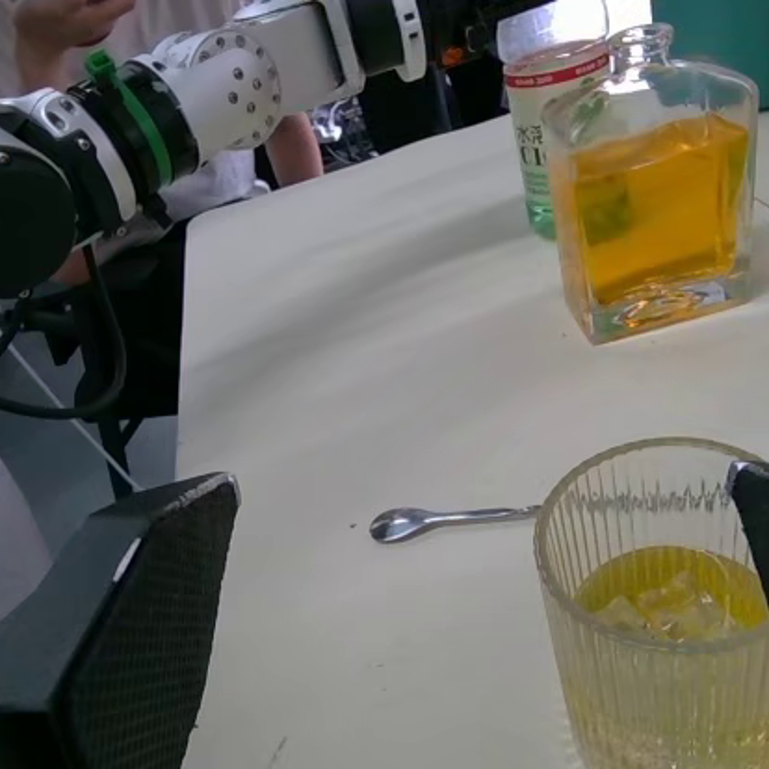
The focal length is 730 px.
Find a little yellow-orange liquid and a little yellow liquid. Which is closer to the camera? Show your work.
Little yellow-orange liquid: pixel (645, 203), depth ≈ 34.3 cm
Little yellow liquid: pixel (682, 732), depth ≈ 17.4 cm
Compare the depths: 17.4 < 34.3
Closer: little yellow liquid
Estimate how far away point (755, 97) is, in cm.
32.5
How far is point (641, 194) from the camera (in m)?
0.341
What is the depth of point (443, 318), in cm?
43.5
